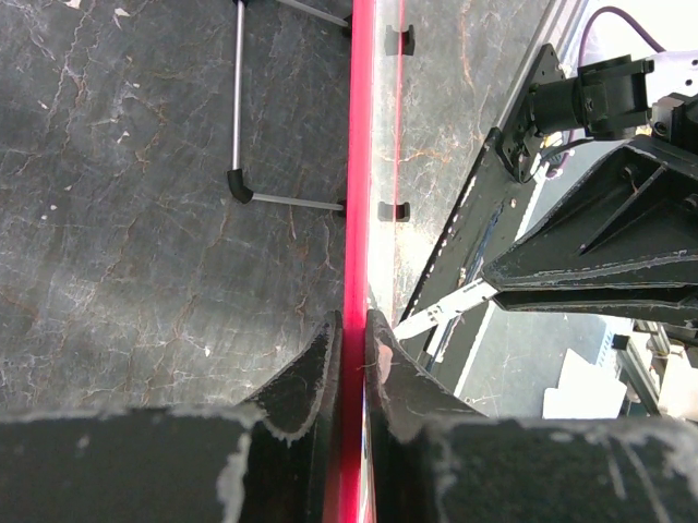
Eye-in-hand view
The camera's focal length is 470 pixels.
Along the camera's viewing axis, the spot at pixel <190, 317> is 321 mm out.
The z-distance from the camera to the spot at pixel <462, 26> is 509 mm.
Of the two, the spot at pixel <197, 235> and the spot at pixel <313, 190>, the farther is the spot at pixel <313, 190>.
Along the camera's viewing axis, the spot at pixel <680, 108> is 177 mm out.
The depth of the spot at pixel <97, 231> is 282 mm.
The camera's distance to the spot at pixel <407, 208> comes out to 455 mm.
